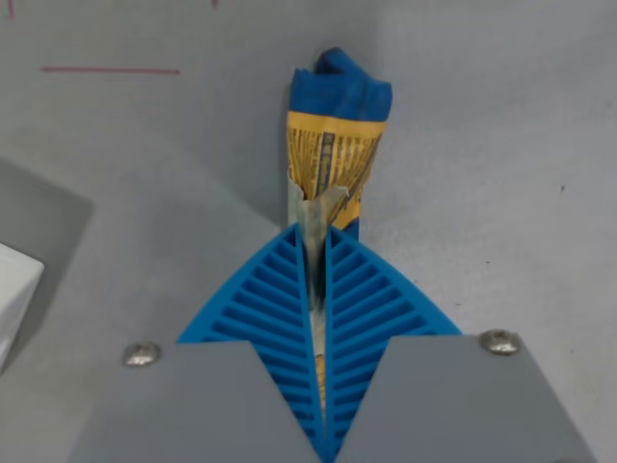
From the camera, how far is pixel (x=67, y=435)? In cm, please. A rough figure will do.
26 cm.
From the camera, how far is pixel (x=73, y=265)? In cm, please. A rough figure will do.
23 cm.
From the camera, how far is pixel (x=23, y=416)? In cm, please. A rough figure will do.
25 cm.
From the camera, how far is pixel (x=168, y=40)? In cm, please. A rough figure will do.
19 cm.
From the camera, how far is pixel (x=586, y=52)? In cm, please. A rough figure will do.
20 cm.
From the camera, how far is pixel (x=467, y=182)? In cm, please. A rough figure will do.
21 cm.
